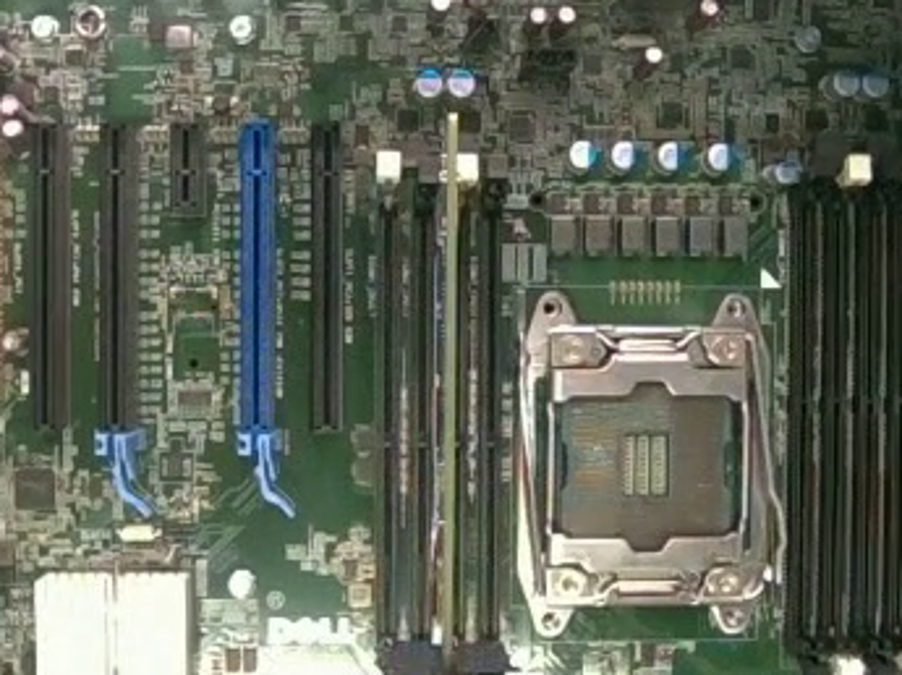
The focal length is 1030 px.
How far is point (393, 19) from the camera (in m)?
0.307
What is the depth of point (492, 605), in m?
0.309
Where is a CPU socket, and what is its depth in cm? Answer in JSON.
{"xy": [647, 495], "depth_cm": 30.9}
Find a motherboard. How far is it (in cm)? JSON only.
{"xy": [333, 328], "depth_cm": 30.5}
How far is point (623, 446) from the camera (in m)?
0.308
